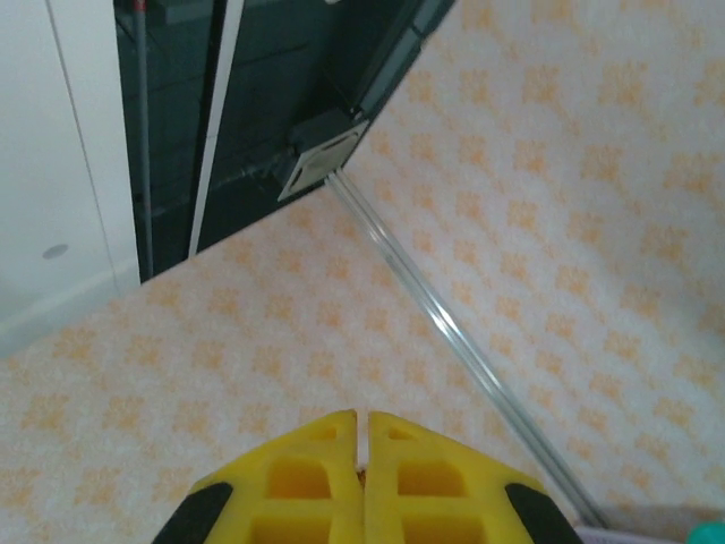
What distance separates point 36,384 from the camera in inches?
23.71

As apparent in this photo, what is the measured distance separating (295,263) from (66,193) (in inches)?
76.42

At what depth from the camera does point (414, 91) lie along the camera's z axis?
2.251 feet

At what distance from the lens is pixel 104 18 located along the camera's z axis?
5.573ft

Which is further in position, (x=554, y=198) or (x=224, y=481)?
(x=554, y=198)

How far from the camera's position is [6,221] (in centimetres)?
200.2

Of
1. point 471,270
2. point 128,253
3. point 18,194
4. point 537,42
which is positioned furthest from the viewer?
point 128,253

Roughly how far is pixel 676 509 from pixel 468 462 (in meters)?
0.919

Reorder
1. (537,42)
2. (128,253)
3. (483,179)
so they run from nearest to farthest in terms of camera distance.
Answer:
(537,42)
(483,179)
(128,253)

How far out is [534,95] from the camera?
0.562 meters

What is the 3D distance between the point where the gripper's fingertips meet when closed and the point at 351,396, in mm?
714

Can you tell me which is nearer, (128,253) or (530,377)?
(530,377)

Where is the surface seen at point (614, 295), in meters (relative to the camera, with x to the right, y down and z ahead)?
(0.351, 0.038, 0.625)

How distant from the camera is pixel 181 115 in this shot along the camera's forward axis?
2832 millimetres

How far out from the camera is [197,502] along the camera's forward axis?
59 mm

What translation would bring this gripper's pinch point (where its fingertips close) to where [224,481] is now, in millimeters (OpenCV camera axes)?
(-21, -4, -29)

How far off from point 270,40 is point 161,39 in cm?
99.2

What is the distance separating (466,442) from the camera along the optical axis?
0.840 metres

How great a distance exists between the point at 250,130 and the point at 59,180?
177.8cm

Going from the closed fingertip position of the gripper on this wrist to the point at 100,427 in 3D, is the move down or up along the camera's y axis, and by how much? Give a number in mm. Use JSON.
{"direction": "down", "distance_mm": 188}

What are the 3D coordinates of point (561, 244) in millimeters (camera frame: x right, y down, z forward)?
(283, -35, 644)

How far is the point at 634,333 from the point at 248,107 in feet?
10.955

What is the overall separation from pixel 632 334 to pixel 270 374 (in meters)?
0.560

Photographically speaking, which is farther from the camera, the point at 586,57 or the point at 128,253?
the point at 128,253

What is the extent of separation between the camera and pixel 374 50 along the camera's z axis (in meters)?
3.903

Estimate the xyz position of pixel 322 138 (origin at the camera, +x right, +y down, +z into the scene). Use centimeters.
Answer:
(-42.3, -122.2, 417.9)

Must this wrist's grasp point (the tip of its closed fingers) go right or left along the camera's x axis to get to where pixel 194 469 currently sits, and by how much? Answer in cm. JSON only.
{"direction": "left", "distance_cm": 25.3}
